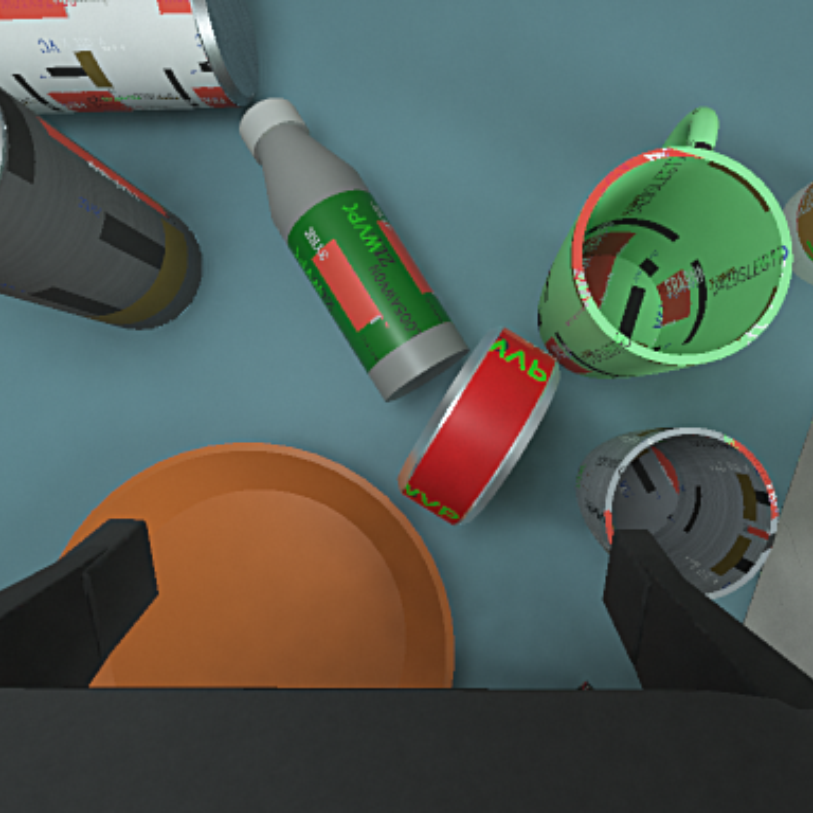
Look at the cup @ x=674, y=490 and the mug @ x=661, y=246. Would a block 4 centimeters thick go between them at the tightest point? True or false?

False.

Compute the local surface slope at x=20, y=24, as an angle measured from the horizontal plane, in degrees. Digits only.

36

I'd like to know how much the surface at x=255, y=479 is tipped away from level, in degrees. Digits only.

34

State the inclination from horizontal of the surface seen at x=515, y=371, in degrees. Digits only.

35

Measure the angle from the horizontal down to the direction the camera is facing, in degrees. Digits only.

84

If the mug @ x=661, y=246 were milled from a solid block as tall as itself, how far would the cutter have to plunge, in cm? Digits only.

9

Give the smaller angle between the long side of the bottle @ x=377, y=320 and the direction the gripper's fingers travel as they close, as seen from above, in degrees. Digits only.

56

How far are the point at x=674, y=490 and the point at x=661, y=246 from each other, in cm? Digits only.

12

